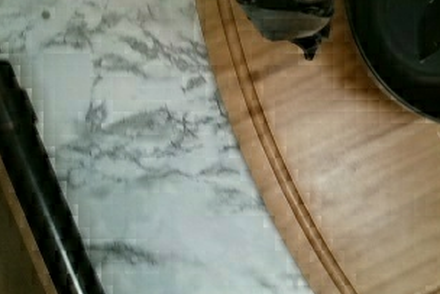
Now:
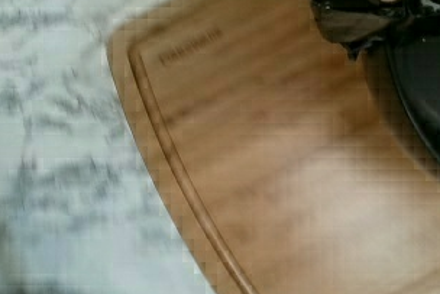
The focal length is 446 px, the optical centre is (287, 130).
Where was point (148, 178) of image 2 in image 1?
[226, 133]
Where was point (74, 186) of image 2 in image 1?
[147, 137]
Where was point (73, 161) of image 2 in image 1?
[146, 110]
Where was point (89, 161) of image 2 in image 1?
[164, 111]
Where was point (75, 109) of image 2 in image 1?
[151, 52]
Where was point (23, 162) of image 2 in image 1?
[92, 106]
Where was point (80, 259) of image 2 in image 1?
[150, 212]
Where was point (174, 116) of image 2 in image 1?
[260, 69]
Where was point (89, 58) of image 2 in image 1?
out of view
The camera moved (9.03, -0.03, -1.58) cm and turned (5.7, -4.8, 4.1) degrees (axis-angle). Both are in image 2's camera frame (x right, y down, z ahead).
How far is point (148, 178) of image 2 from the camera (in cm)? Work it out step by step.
In image 1: (226, 133)
Lens distortion: small
Without the rotation = (226, 133) rotated by (-5.7, 4.8, -4.1) degrees = (265, 180)
Disparity in x = 265 - 148 = 117 px
Pixels from centre = 265 - 287 = -22 px
Depth = (focal length × move right - pixels from centre × move ahead) / disparity = (446 × 9.03 - (-22) × (-1.58)) / 117 = (4027.38 - 34.76) / 117 = 3992.62 / 117 = 34.1 cm
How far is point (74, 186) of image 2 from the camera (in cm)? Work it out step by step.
In image 1: (147, 137)
Lens distortion: small
Without the rotation = (147, 137) rotated by (-5.7, 4.8, -4.1) degrees = (189, 189)
Disparity in x = 189 - 74 = 115 px
Pixels from centre = 189 - 287 = -98 px
Depth = (focal length × move right - pixels from centre × move ahead) / disparity = (446 × 9.03 - (-98) × (-1.58)) / 115 = (4027.38 - 154.84) / 115 = 3872.54 / 115 = 33.7 cm
